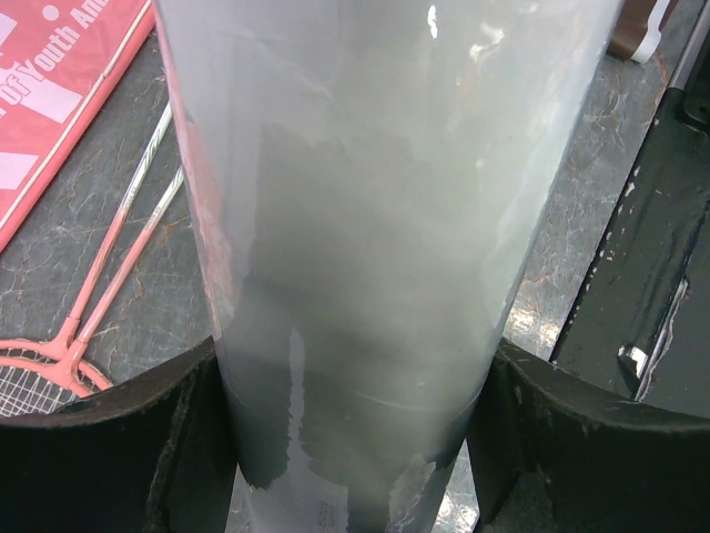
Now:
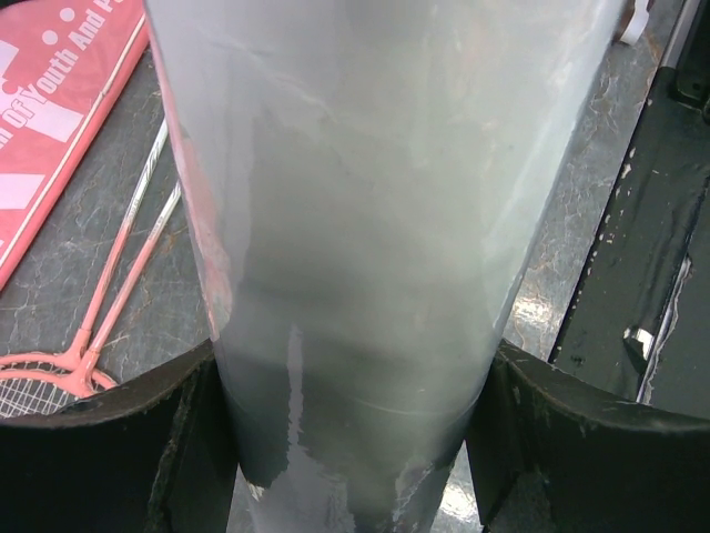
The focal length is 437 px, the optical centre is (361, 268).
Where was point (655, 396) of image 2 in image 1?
hidden
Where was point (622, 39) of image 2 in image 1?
[633, 57]
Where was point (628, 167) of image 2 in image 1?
[632, 185]
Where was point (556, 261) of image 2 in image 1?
[556, 275]
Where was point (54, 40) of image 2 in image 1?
[55, 16]
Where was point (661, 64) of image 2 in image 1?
[670, 85]
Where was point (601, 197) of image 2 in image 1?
[604, 213]
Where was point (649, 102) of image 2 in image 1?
[656, 122]
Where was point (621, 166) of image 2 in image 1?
[625, 183]
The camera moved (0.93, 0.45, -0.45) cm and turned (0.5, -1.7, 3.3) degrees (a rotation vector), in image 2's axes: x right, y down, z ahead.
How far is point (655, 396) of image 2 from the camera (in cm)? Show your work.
Same point in image 1: hidden, so can't triangulate
Estimated depth ≈ 30.1 cm
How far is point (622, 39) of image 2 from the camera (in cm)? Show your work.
Same point in image 1: (633, 57)
Lens distortion: small
With the camera's turn undone = (633, 57) rotated by (-0.5, 1.7, -3.3) degrees = (637, 42)
Disparity in x = 637 - 622 = 15 px
Pixels from centre = 637 - 361 = 276 px
Depth = (focal length × move right - pixels from centre × move ahead) / disparity = (437 × 0.93 - 276 × (-0.45)) / 15 = (406.41 - (-124.2)) / 15 = 530.61 / 15 = 35.4 cm
